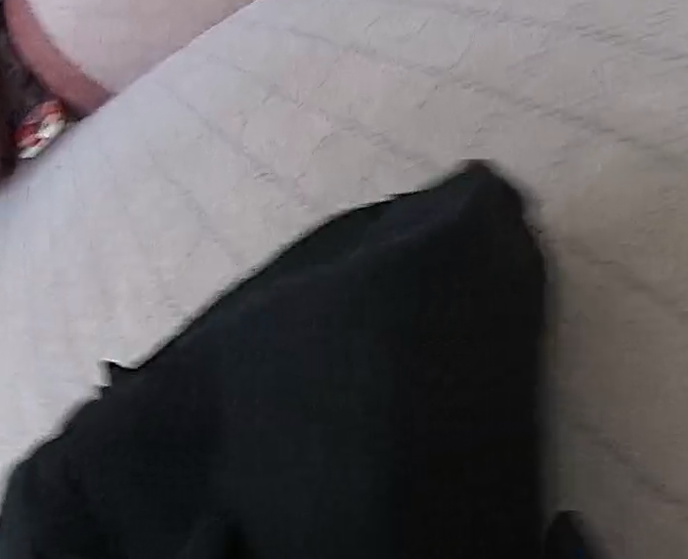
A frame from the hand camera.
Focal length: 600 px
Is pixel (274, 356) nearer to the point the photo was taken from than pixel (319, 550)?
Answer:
No
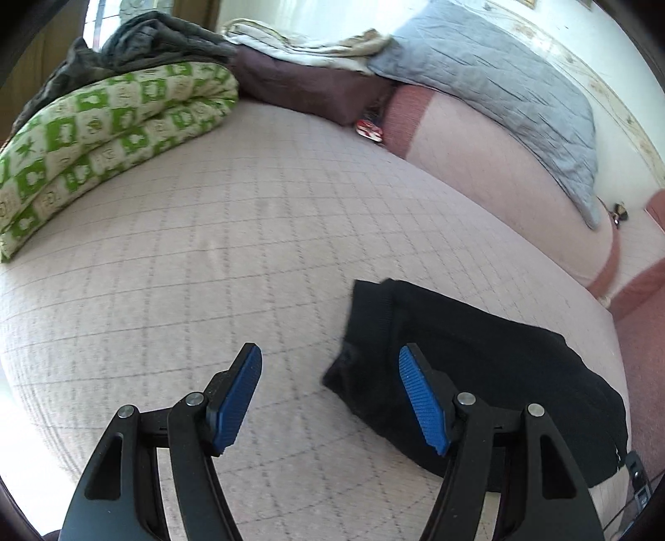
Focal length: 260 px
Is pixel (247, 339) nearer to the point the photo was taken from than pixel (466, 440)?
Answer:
No
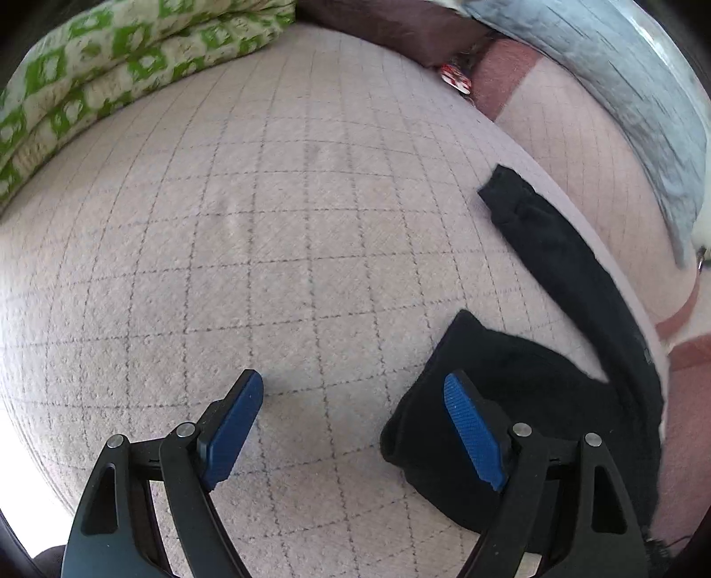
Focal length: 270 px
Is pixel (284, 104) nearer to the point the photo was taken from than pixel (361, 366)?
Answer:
No
